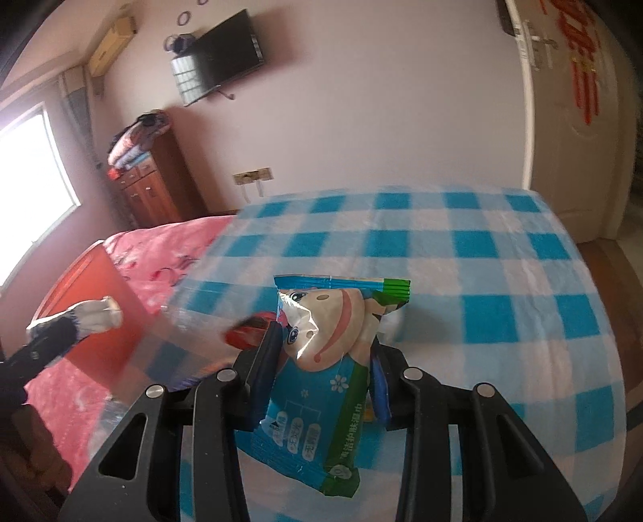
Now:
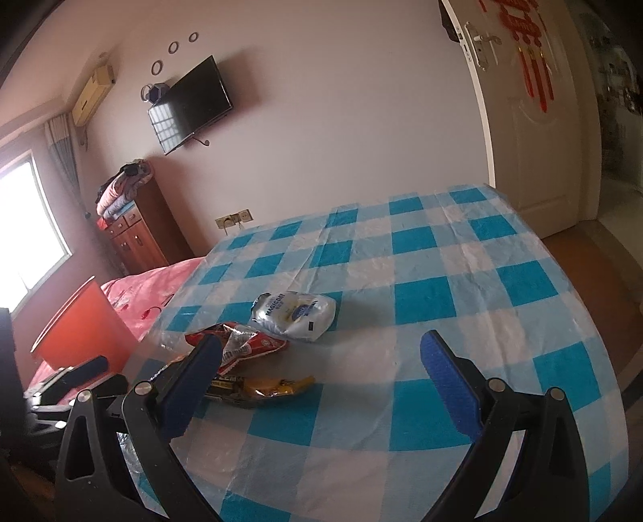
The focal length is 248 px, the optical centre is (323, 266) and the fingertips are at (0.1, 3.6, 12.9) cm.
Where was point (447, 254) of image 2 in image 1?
[508, 269]
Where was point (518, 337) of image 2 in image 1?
[566, 372]
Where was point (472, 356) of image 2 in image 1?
[529, 387]
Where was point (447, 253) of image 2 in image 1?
[508, 268]
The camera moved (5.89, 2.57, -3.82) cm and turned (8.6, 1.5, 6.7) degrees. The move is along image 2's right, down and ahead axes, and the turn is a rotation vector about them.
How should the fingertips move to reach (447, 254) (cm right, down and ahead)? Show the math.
In image 1: (508, 269)
Lens distortion: too large to triangulate
Estimated depth ≈ 26.1 cm
Right of the camera ≈ 14.2 cm
Down from the camera ≈ -1.3 cm
From the fingertips = (right, down, depth) - fingertips = (14.2, -1.3, 26.1) - (0.1, 3.6, 12.9) = (14.1, -4.9, 13.2) cm
Is that point where the fingertips would close? no
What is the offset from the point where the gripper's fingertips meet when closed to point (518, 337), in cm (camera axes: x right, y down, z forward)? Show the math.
In image 1: (566, 372)
Lens distortion: too large to triangulate
Estimated depth ≈ 14.8 cm
Right of the camera ≈ 15.7 cm
Down from the camera ≈ 5.7 cm
From the fingertips = (right, down, depth) - fingertips = (15.7, 5.7, 14.8) - (0.1, 3.6, 12.9) = (15.6, 2.1, 1.9) cm
Is that point where the fingertips would close? no
